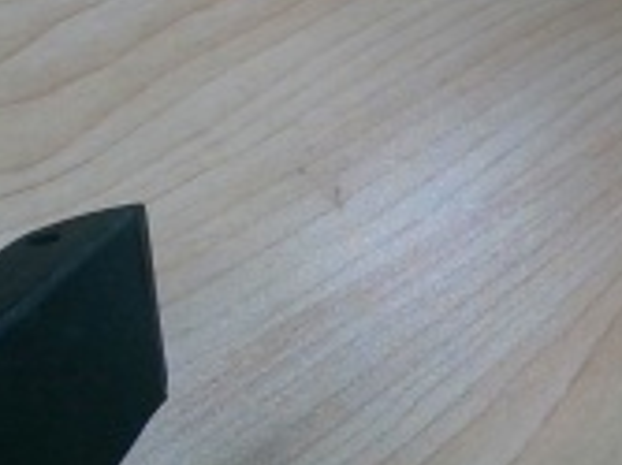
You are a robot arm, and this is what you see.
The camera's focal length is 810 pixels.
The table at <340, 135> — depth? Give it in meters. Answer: approximately 0.153 m
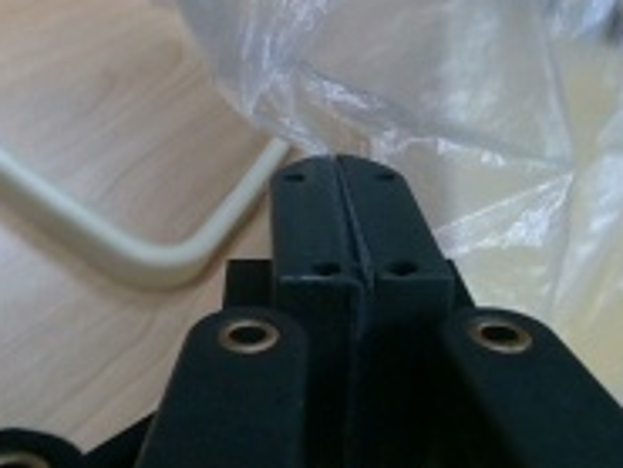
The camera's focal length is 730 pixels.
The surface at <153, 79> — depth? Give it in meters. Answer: approximately 0.321 m
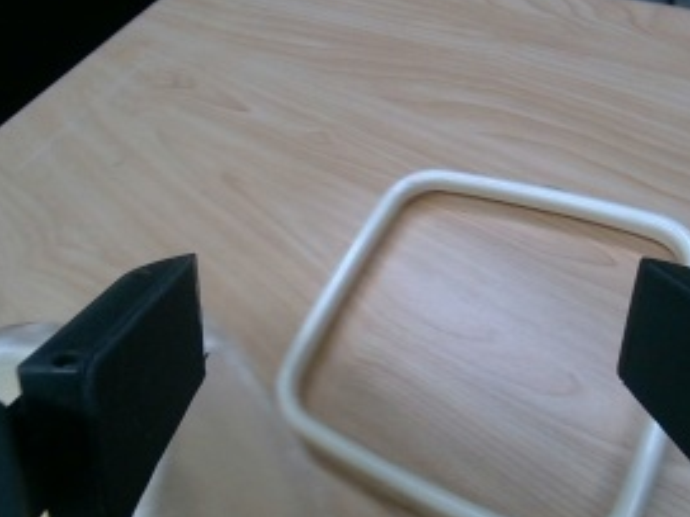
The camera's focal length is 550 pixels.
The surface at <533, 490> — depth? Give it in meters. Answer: approximately 0.213 m
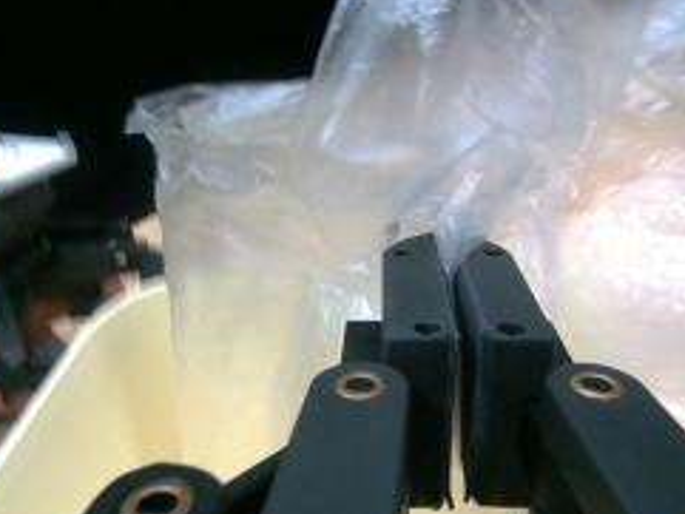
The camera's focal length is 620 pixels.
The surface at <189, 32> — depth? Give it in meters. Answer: approximately 0.927 m
